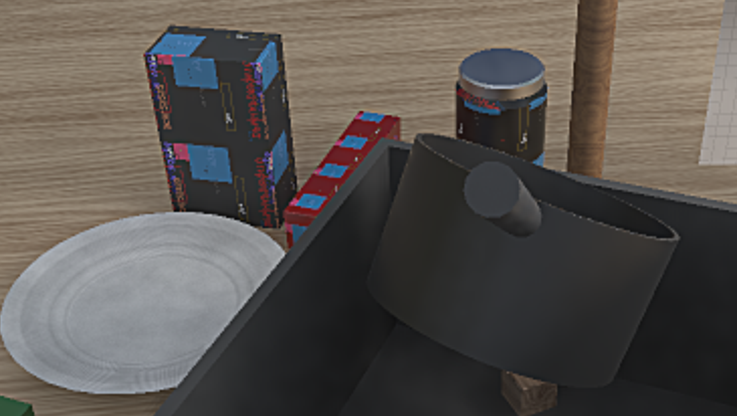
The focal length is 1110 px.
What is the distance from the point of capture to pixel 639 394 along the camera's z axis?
2.651 feet

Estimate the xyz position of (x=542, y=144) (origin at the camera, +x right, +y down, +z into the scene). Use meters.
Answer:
(0.157, -0.057, 0.998)

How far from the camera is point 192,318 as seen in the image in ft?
2.979

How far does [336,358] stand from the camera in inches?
30.77

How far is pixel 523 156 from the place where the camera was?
0.985 metres

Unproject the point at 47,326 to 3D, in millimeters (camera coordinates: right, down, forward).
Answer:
(-258, 96, 900)

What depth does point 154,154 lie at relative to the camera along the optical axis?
113.4cm

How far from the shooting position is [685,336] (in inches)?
30.60

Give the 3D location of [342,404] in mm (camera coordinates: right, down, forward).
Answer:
(-19, 146, 811)

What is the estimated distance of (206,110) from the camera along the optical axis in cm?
95.9

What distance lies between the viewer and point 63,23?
55.34 inches

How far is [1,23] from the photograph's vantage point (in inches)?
55.64
